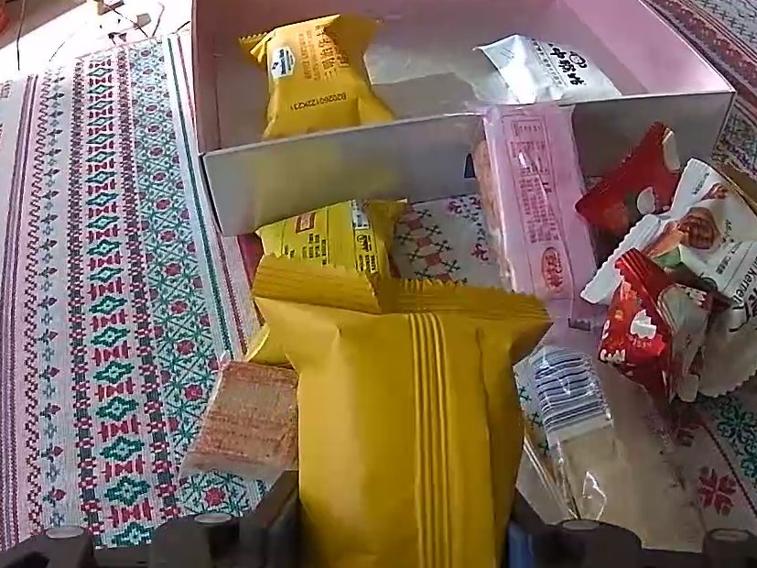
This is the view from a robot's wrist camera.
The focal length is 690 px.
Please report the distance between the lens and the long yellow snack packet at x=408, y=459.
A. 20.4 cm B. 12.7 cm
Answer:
B
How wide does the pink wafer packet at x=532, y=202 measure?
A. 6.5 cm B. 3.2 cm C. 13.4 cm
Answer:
B
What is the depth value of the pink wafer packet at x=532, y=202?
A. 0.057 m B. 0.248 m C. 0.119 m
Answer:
B
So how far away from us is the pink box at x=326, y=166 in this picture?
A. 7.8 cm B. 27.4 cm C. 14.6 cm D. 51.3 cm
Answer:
B
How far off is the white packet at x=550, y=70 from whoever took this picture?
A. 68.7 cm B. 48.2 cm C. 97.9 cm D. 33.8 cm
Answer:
D
